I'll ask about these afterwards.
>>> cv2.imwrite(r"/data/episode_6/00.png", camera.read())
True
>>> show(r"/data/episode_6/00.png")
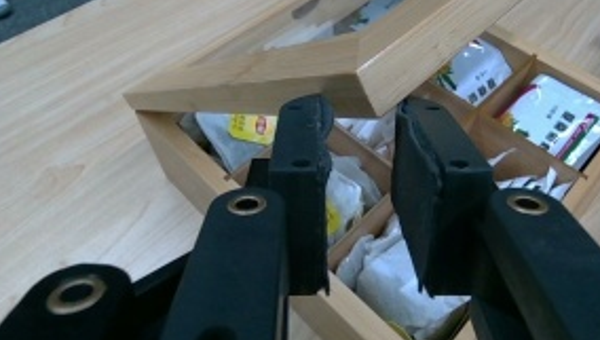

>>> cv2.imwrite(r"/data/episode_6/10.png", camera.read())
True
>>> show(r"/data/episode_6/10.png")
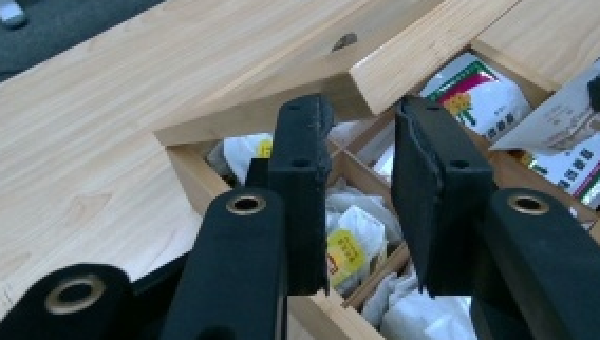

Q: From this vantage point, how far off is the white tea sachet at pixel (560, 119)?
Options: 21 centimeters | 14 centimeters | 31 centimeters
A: 21 centimeters
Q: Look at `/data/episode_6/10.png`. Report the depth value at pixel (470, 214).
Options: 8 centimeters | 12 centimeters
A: 8 centimeters
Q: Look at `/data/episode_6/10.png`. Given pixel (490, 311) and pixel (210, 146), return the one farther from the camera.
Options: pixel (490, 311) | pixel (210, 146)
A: pixel (210, 146)
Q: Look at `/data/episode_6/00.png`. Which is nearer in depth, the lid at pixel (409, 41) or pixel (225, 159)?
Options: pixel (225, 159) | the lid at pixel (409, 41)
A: the lid at pixel (409, 41)
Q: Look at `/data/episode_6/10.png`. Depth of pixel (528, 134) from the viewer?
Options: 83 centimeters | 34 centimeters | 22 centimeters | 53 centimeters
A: 22 centimeters
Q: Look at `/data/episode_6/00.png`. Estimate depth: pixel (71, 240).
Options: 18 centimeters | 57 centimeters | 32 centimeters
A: 32 centimeters
